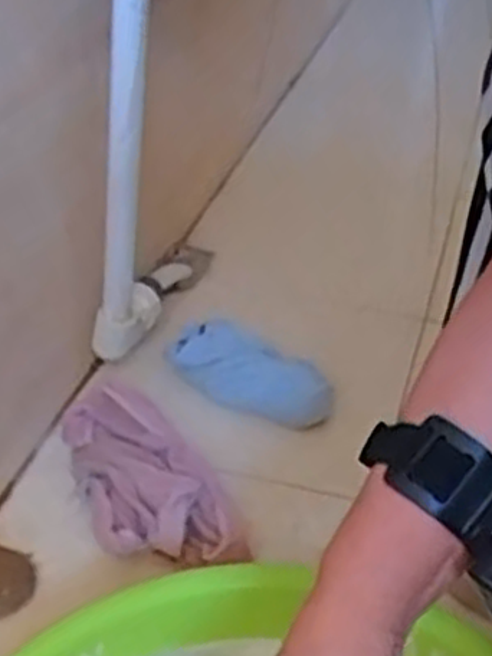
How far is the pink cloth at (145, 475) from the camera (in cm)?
76.6
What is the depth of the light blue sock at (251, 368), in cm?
86.8
